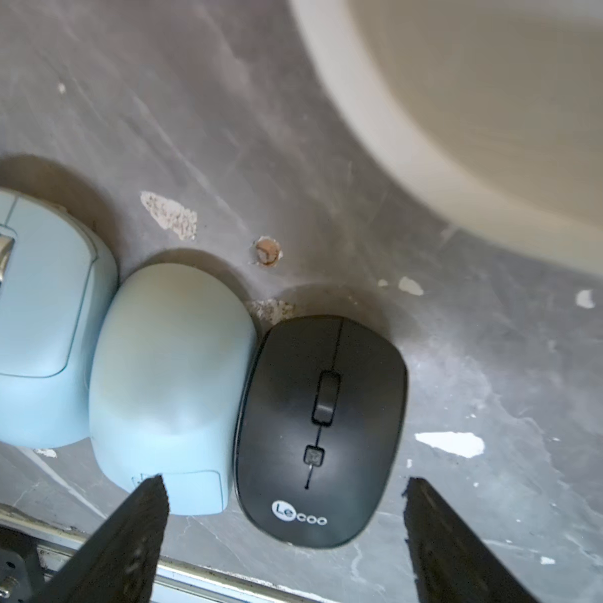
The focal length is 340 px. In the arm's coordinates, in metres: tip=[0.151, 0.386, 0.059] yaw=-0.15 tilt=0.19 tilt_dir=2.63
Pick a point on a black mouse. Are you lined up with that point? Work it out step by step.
Black mouse: pixel (322, 415)
Going straight down, the gripper lands at: (286, 437)
Gap right in the image ≈ 0.011 m
Gap up in the image ≈ 0.009 m
Image right, in the arm's axes = (cos(yaw), sin(yaw)) = (cos(-0.15), sin(-0.15)) = (0.989, -0.149)
Image up, in the arm's axes = (-sin(yaw), cos(yaw)) = (0.149, 0.989)
Move = gap right × image right + gap up × image up = 0.011 × (0.989, -0.149) + 0.009 × (0.149, 0.989) = (0.012, 0.007) m
Target = tip + move = (0.151, 0.386) + (0.012, 0.007) = (0.163, 0.393) m
Distance to move = √(0.012² + 0.007²) = 0.014 m
Lined up (within 0.02 m)? 0.014 < 0.02, so yes
